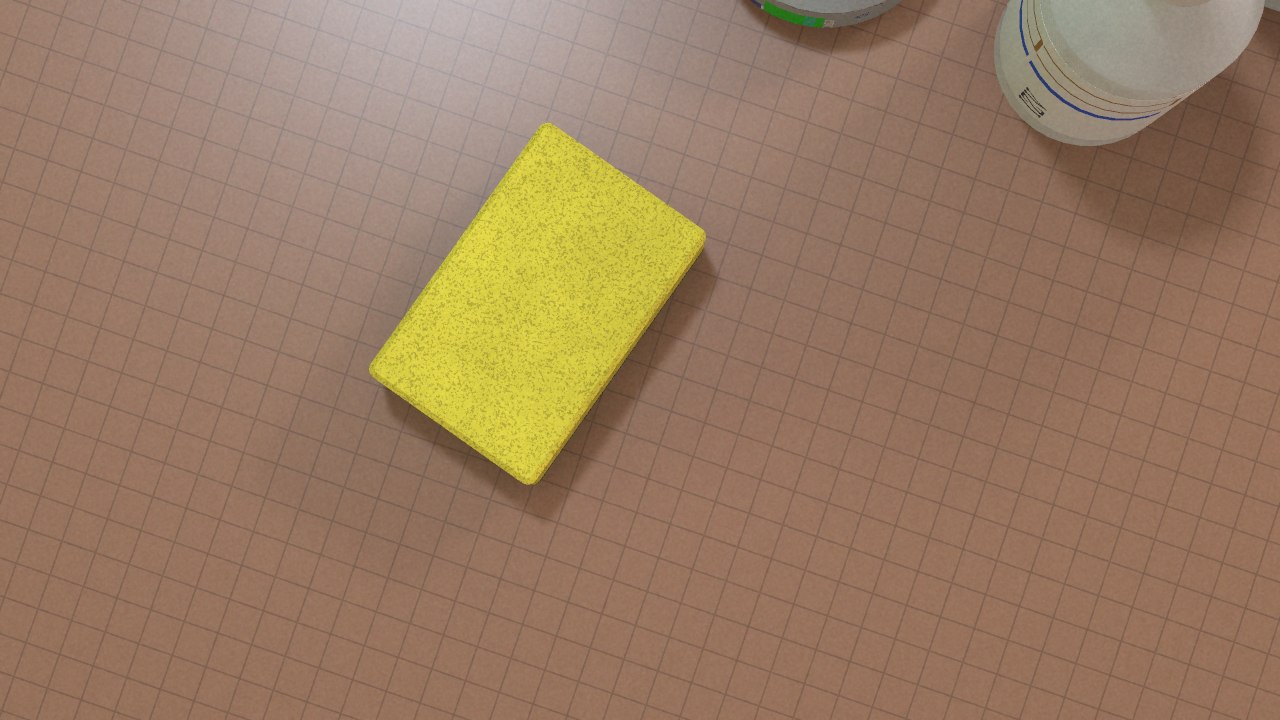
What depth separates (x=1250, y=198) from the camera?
872 mm

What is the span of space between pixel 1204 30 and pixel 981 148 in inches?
5.88

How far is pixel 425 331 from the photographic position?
0.831 m

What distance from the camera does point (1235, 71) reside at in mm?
875

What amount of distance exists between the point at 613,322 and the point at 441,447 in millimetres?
84

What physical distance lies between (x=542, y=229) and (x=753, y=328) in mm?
89

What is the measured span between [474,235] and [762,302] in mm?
109

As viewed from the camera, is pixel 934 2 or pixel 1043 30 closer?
pixel 1043 30

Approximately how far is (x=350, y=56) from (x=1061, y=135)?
0.831 ft

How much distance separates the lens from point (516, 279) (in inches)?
32.75

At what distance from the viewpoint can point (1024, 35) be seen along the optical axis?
0.808 meters

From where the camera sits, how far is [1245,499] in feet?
2.843

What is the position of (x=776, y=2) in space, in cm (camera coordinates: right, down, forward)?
(4.7, -12.4, 84.8)

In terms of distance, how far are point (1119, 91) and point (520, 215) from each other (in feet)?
0.672

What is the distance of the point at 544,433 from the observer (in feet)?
2.720

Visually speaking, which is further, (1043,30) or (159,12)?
(159,12)

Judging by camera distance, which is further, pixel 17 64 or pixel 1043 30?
pixel 17 64

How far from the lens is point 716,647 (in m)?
0.864

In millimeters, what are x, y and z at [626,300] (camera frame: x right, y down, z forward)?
(-5, -20, 831)

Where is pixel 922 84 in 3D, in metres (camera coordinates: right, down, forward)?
(0.101, -0.098, 0.875)

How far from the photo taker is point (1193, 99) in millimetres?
874
